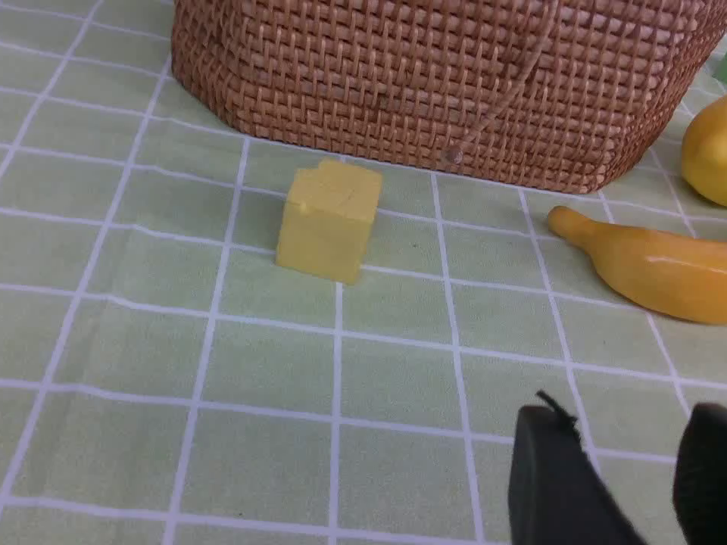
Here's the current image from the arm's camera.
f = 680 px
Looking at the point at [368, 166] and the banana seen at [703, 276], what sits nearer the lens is the banana seen at [703, 276].
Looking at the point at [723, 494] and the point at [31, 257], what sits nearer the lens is the point at [723, 494].
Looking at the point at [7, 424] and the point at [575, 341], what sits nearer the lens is the point at [7, 424].
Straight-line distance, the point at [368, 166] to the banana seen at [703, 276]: 160 millimeters.
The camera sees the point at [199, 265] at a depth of 268 millimeters.
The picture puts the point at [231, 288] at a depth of 264 millimeters.
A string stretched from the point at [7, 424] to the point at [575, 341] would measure 213 millimeters.
